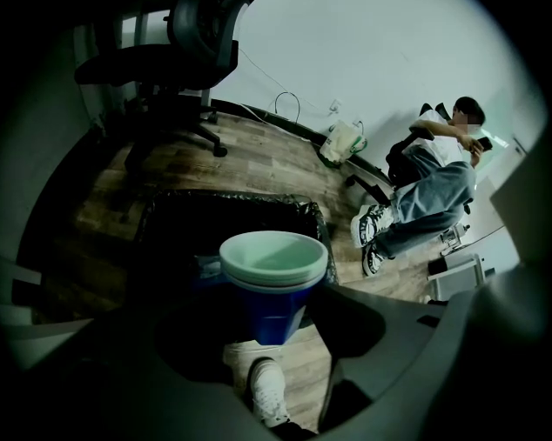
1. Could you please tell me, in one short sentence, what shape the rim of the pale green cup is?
The rim of the pale green cup is round.
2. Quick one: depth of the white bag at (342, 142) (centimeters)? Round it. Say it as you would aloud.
Seventy-eight centimetres.
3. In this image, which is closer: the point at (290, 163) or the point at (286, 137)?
The point at (290, 163).
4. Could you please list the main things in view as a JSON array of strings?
["office chair", "bin with a black liner", "cup", "seated person", "bag", "cable", "wooden floor", "wall"]
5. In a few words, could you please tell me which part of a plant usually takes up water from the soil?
The roots
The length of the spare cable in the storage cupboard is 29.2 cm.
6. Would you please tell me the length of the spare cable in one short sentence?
The spare cable is 29.2 cm long.
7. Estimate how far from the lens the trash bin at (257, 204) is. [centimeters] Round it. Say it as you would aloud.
Twenty centimetres.
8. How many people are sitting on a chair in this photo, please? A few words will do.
One person
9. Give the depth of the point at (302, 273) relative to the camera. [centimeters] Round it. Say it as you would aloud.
Six centimetres.
